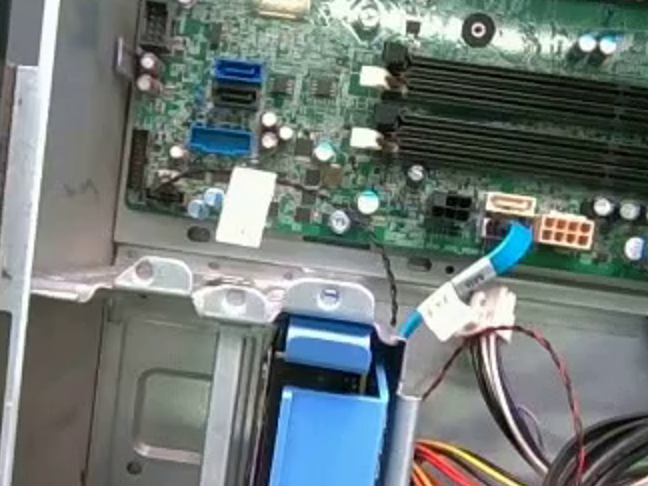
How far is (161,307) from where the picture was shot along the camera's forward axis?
0.998ft

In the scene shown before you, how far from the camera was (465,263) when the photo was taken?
30.2cm

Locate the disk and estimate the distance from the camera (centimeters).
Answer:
(329, 423), 15.2 centimeters

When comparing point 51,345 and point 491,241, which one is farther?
point 491,241

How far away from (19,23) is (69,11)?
83 mm

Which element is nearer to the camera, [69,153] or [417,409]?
[417,409]

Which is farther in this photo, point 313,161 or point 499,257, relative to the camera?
point 313,161

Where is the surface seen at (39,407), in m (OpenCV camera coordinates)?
(-0.085, 0.049, 0.228)

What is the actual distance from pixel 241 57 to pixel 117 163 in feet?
0.193

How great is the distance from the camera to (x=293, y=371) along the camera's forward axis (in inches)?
6.06

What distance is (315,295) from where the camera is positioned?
0.151 meters

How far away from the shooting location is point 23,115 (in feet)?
0.467

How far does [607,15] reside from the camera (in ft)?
0.968

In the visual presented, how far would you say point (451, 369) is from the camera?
11.92 inches

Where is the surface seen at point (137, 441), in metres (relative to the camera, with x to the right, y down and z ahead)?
(-0.074, 0.078, 0.304)

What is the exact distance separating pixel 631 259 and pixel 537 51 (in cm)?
8.1

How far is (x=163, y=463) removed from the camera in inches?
11.97

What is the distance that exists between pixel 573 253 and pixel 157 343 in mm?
160
